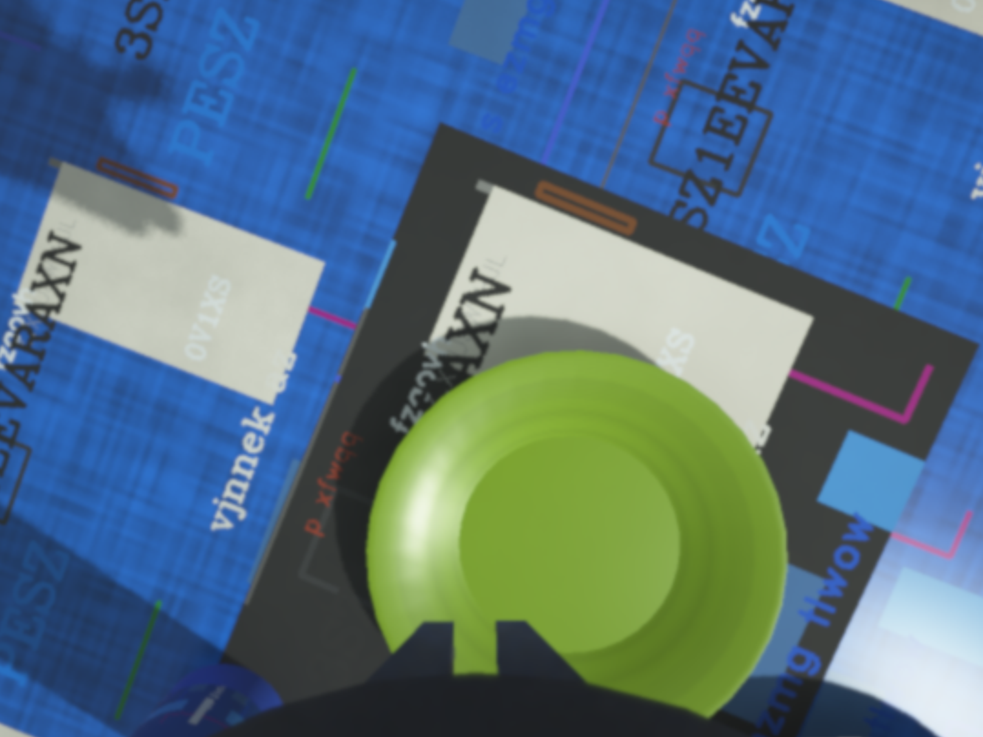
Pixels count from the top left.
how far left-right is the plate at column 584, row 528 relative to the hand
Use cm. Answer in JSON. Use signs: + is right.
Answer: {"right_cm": 4.4}
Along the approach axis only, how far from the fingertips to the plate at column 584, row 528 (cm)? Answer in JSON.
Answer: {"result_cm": 13.4}
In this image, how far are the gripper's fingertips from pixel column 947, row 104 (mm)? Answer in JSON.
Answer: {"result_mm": 268}
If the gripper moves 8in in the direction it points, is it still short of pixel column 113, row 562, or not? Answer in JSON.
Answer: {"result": false}
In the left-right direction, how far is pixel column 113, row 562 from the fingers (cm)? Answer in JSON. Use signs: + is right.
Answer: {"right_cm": -14.9}
